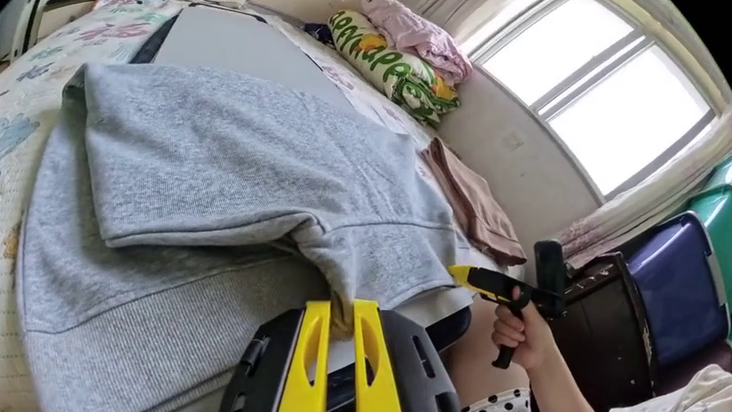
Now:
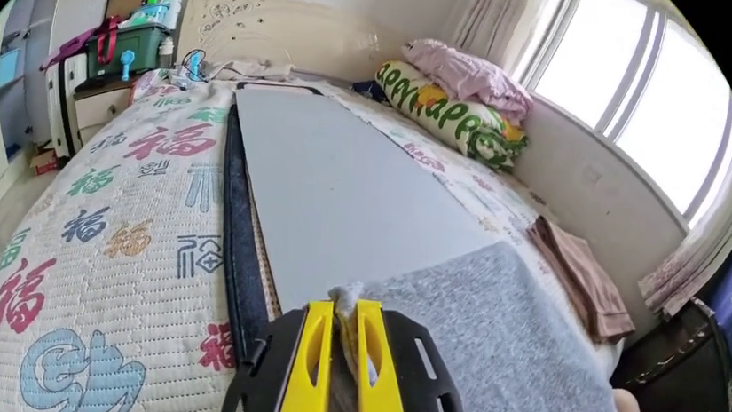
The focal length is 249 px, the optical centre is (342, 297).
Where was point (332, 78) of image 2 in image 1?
[286, 16]
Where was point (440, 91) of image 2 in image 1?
[382, 40]
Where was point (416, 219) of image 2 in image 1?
[288, 87]
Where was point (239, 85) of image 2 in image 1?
[191, 4]
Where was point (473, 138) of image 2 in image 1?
[400, 83]
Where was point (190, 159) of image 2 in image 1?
[123, 39]
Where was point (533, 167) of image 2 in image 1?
[458, 126]
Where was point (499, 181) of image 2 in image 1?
[414, 122]
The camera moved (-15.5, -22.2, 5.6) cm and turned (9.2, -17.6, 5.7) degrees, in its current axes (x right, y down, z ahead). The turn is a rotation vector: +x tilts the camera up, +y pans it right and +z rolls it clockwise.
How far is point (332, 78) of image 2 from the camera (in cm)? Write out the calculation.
In image 1: (286, 16)
Lens distortion: too large to triangulate
Estimated depth ≈ 159.1 cm
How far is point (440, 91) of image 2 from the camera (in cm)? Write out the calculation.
In image 1: (382, 40)
Lens distortion: too large to triangulate
Estimated depth ≈ 114.5 cm
